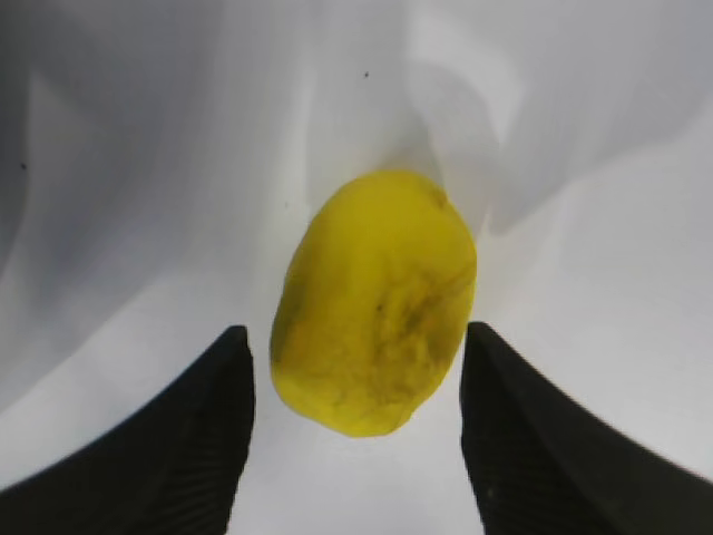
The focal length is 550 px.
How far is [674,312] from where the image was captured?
150 mm

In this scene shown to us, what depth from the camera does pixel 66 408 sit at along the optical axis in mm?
200

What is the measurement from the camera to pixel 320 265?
0.120 metres

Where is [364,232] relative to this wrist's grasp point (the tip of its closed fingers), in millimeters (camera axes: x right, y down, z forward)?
(2, -29, -2)

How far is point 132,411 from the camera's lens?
0.641ft

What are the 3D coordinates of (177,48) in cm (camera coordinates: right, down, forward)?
(-4.9, -5.3, 14.8)

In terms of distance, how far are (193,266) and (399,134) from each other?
7.6cm

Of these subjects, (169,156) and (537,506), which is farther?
(169,156)

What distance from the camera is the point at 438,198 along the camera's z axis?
0.442ft

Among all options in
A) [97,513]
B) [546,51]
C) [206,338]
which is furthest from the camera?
[206,338]

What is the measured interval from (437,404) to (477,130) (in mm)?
85

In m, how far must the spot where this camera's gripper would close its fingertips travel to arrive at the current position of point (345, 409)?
0.011

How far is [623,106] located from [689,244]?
0.041 m

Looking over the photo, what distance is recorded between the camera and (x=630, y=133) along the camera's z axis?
5.37 inches

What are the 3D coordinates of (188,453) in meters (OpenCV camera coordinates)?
(-0.023, 0.028, 0.076)

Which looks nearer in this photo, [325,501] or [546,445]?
[546,445]

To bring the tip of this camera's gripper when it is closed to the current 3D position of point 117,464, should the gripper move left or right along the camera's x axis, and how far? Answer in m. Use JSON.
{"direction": "left", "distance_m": 0.029}

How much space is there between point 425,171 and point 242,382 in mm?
75

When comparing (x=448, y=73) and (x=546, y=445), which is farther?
(x=448, y=73)

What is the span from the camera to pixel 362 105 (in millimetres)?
145

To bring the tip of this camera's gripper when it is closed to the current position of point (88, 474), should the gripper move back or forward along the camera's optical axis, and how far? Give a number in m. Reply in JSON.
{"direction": "back", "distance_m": 0.054}

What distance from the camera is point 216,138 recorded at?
155mm

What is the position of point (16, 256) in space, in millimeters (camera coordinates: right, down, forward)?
(-113, 3, 181)

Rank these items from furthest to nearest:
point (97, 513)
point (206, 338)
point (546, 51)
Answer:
point (206, 338) → point (546, 51) → point (97, 513)

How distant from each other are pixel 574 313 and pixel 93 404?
16.6 centimetres

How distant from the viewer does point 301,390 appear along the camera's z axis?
121mm
